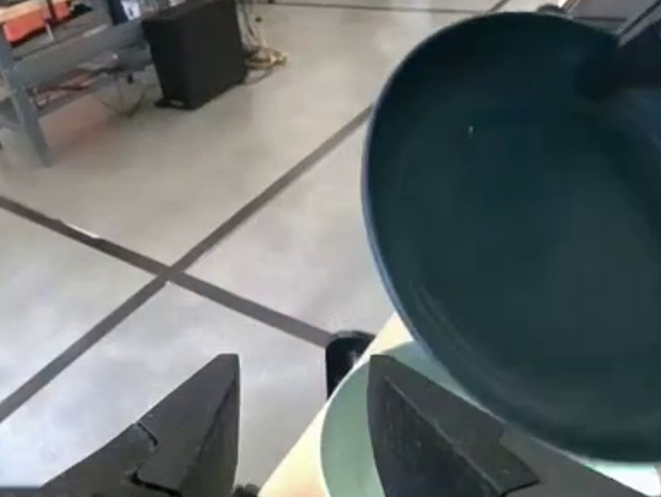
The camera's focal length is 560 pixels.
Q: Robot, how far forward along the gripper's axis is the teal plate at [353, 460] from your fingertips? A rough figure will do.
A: 21 cm
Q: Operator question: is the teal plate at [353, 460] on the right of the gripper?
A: yes
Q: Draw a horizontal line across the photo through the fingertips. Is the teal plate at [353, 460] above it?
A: no
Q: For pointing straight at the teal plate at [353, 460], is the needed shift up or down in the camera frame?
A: down
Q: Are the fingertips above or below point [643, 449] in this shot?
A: above
